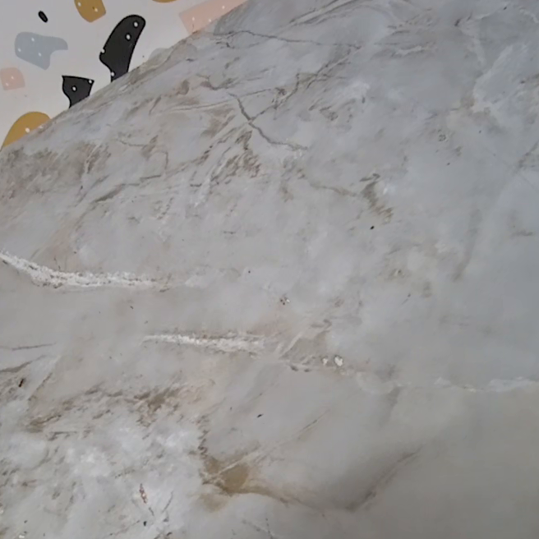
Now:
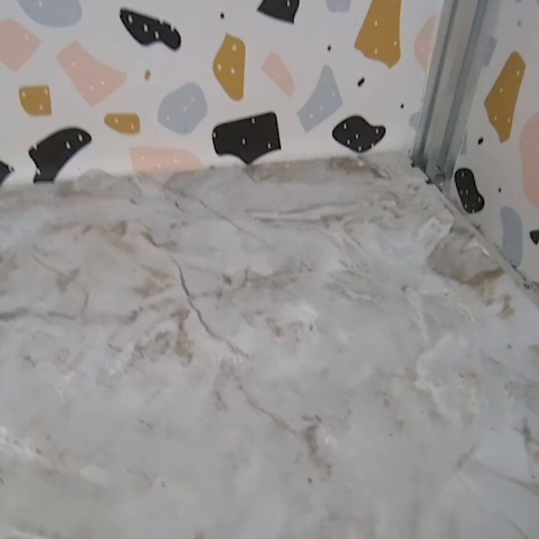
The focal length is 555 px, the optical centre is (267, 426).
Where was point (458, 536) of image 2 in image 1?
[519, 226]
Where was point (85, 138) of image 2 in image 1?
[140, 22]
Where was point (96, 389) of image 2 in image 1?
[187, 221]
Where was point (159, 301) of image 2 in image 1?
[225, 133]
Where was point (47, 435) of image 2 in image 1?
[157, 266]
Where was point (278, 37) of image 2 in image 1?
out of view
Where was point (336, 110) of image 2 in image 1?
out of view
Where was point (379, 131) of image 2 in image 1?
out of view
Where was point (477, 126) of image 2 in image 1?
out of view
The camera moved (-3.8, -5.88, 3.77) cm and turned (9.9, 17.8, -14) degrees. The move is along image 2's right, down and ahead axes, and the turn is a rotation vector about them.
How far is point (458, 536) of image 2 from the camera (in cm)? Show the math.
In image 1: (519, 226)
Lens distortion: small, but non-square pixels can throw off triangulation
Depth by eye: about 22.4 cm
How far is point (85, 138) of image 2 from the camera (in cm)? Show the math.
In image 1: (140, 22)
Lens distortion: small, but non-square pixels can throw off triangulation
Depth by eye: about 41.8 cm
